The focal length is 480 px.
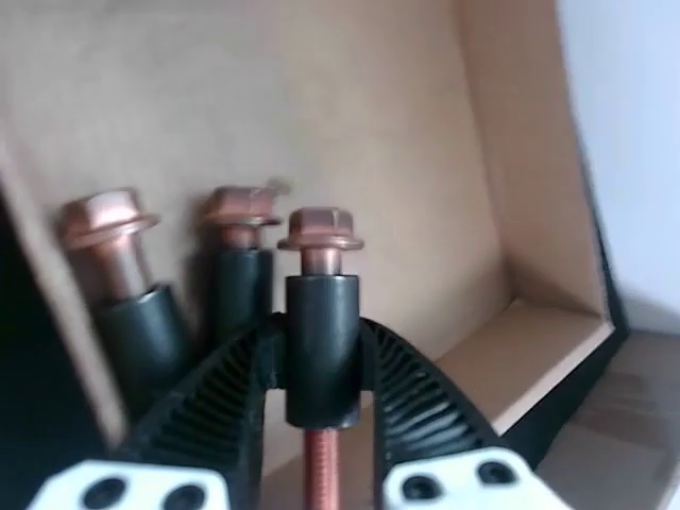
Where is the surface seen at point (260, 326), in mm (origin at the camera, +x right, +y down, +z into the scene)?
(-18, 19, 117)

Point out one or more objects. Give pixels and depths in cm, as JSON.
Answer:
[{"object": "open brown cardboard box", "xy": [509, 202], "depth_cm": 19.4}, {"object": "black cylindrical sleeve", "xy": [319, 302], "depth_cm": 11.3}]

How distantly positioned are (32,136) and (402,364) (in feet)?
0.333

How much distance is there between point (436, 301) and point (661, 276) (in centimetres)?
13.4

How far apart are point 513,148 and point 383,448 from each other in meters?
0.135

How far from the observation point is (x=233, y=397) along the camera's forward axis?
97 millimetres

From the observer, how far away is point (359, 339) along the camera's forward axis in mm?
120

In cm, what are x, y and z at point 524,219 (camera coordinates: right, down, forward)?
(7.5, -1.1, 19.2)

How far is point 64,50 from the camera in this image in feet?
0.384

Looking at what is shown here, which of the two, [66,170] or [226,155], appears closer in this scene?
[66,170]

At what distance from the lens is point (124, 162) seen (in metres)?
0.125

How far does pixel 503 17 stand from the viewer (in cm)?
16.7

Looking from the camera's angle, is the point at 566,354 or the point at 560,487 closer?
the point at 566,354

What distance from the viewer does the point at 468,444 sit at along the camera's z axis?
0.087 metres

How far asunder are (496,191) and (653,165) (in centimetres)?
7.7

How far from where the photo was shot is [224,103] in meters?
0.139

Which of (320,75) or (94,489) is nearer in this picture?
(94,489)

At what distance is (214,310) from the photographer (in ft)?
0.428
